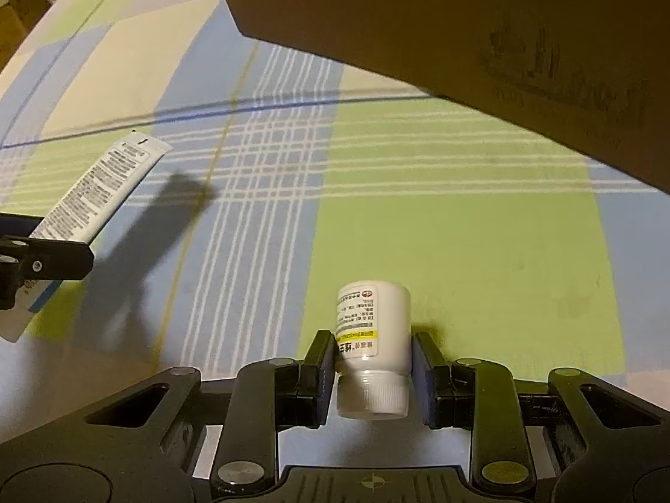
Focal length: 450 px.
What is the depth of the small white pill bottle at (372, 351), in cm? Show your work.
Real size ~ 4.4 cm
Endpoints: (372, 280), (372, 420)
Apparent size = 420 - 280 = 140 px
Depth = focal length * real size / apparent size = 450 * 4.4 / 140 = 14.1 cm
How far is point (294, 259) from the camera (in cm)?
22.7
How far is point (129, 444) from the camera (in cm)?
5.8
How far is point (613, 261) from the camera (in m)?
0.198
